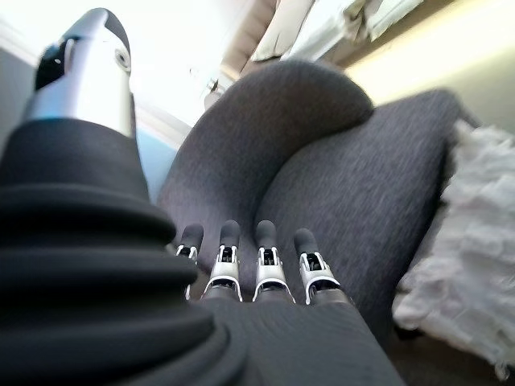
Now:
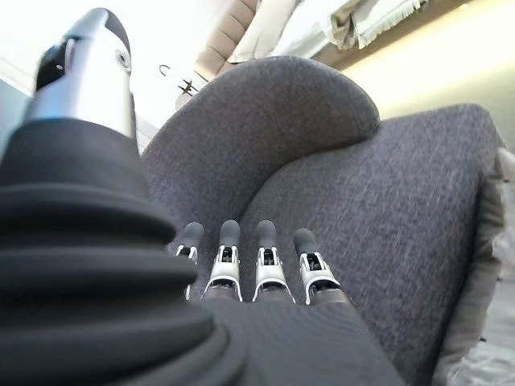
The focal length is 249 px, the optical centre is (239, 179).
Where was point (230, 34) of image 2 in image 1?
[252, 34]
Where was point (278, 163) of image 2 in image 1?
[293, 148]
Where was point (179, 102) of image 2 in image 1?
[208, 101]
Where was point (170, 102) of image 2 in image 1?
[200, 101]
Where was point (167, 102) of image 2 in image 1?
[196, 101]
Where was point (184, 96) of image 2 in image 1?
[212, 95]
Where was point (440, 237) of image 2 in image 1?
[406, 188]
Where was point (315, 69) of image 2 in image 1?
[317, 69]
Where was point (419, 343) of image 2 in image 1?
[385, 259]
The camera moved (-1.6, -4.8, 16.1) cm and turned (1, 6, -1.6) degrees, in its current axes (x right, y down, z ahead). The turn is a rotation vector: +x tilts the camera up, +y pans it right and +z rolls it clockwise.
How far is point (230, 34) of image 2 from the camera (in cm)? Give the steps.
Match in image 1: (252, 34)
Lens distortion: small
With the camera's turn undone = (252, 34) rotated by (-1, -6, 1.6) degrees = (230, 40)
Disparity in y = 40 - 34 = 6 px, too small to triangulate
Depth: about 193.4 cm
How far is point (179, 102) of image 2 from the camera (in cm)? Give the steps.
Match in image 1: (208, 101)
Lens distortion: small
With the camera's turn undone = (208, 101) rotated by (-1, -6, 1.6) degrees = (183, 103)
Disparity in x = 183 - 179 = 4 px, too small to triangulate
Depth: about 172.0 cm
